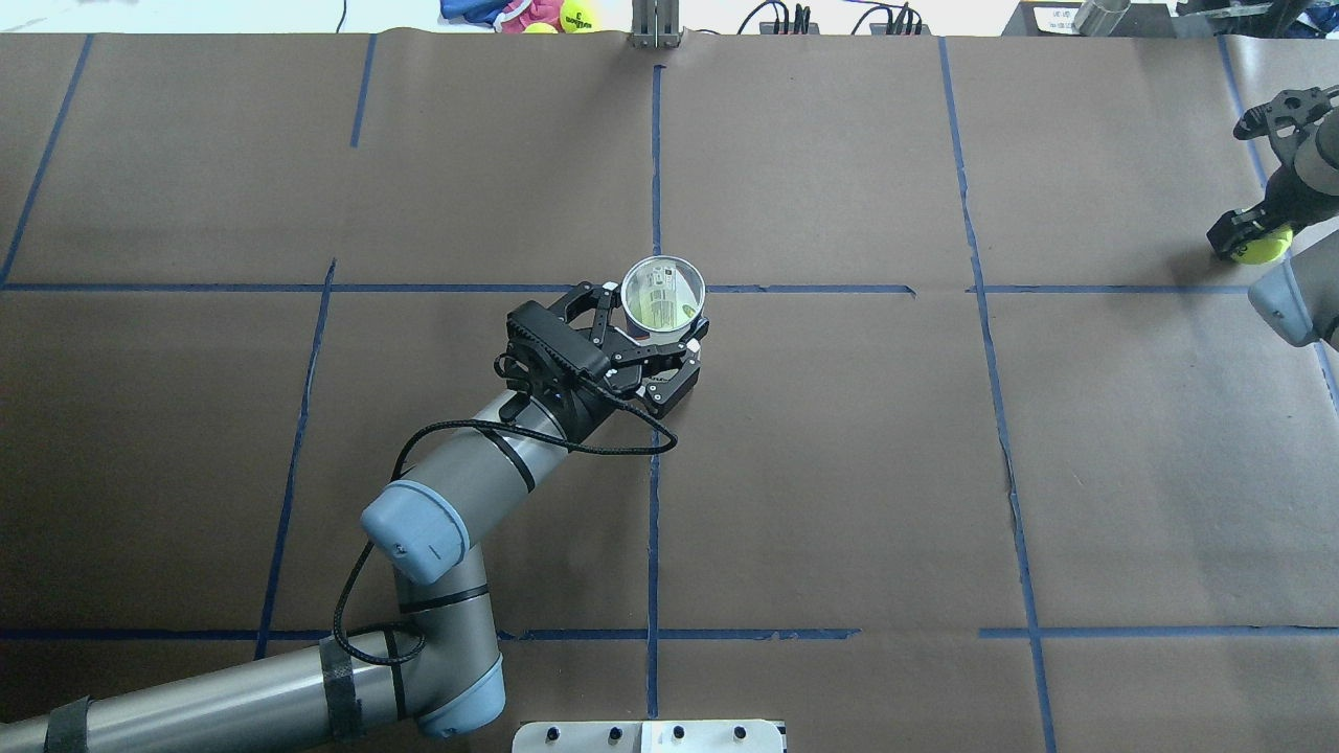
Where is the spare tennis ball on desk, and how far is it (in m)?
(574, 16), 1.120 m
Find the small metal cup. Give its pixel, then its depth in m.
(1091, 21), 1.077 m
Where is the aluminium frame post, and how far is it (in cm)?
(655, 25), 99.3 cm
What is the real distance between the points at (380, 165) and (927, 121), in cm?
72.7
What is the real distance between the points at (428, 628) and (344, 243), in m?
0.530
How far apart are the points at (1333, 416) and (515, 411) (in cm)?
93.3
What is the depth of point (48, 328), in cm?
86.3
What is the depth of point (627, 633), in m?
0.758
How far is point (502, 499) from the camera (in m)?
0.553
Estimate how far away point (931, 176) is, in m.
0.961
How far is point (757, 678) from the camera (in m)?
0.740
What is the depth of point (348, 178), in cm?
94.5
